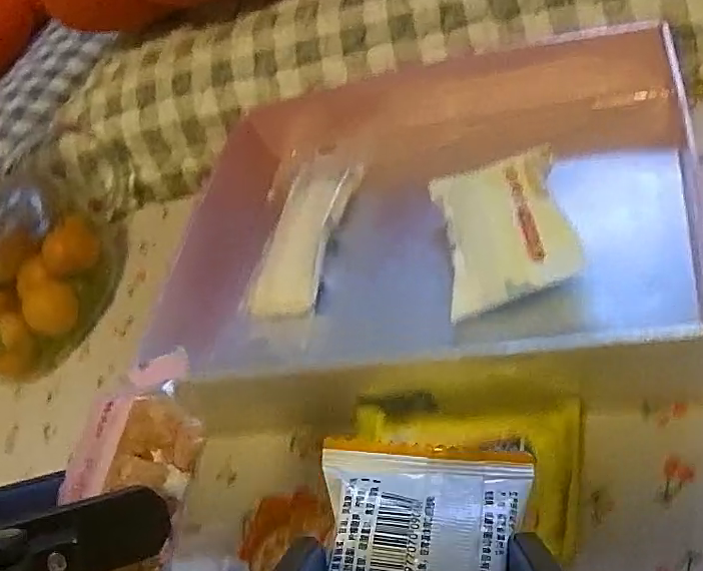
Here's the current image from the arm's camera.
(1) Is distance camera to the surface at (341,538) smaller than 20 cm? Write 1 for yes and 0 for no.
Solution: 1
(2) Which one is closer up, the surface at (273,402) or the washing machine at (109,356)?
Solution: No washing machine in this image
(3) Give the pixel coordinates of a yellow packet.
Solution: (556,464)
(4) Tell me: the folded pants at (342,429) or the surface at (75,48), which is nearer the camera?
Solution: No folded pants visible
